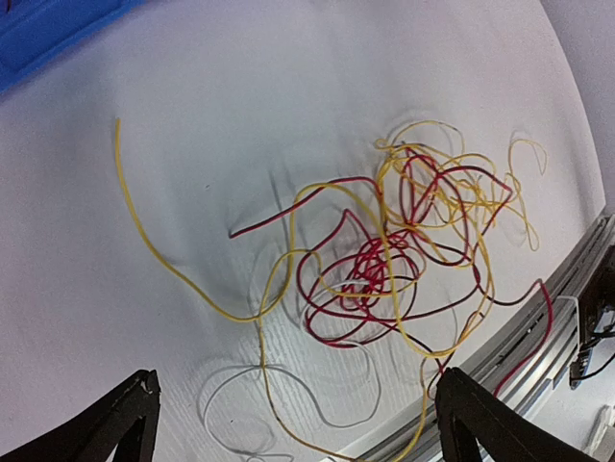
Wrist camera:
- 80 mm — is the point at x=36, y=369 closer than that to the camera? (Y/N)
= N.
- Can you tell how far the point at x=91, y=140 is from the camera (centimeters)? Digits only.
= 15
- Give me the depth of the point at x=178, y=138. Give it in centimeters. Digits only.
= 16
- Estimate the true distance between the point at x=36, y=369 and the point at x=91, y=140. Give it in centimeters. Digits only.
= 13
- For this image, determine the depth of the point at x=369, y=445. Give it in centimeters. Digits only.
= 20
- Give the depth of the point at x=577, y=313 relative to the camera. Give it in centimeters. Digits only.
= 30
